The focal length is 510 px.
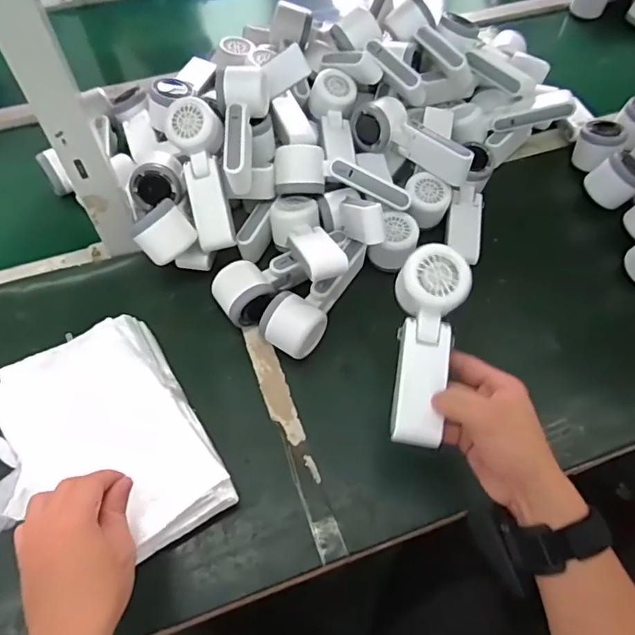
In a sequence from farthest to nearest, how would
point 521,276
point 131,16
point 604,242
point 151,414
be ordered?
1. point 131,16
2. point 604,242
3. point 521,276
4. point 151,414

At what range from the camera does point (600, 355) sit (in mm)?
616

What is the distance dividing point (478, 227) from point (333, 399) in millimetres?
281

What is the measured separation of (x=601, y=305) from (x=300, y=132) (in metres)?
0.437

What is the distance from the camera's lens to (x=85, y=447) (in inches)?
18.17

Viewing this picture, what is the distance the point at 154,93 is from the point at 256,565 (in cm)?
56.3

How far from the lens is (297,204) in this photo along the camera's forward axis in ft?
1.971

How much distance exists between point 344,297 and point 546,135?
1.355ft

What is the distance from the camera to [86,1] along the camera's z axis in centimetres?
100.0

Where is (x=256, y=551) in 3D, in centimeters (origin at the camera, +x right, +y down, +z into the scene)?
(-5.3, 20.7, 45.4)

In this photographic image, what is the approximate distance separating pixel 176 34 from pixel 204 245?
0.785 meters

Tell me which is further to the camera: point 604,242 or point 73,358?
point 604,242

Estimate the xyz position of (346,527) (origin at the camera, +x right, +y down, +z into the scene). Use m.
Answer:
(0.026, 0.191, 0.466)

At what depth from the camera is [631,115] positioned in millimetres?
705

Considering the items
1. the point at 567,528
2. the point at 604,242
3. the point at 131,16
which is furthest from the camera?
the point at 131,16

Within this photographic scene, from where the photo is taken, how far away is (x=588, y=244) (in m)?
0.680

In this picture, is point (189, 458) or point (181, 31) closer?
point (189, 458)

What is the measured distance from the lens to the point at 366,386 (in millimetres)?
551

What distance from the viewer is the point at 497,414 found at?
15.68 inches

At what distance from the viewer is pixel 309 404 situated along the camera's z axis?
1.744ft

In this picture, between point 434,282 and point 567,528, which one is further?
point 434,282

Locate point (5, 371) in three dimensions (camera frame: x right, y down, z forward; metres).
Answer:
(-0.306, 0.053, 0.504)

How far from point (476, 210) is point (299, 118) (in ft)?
0.842
